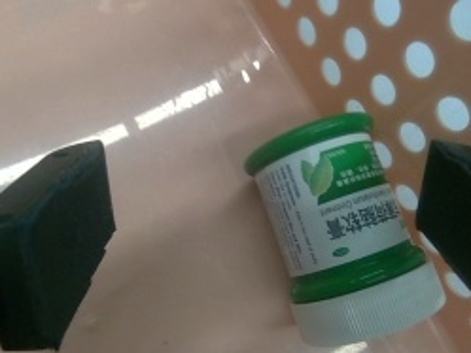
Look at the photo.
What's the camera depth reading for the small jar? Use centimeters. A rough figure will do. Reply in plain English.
Its depth is about 10cm.

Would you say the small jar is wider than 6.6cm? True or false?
false

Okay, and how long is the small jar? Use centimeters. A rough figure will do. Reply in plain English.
Estimated 5cm.

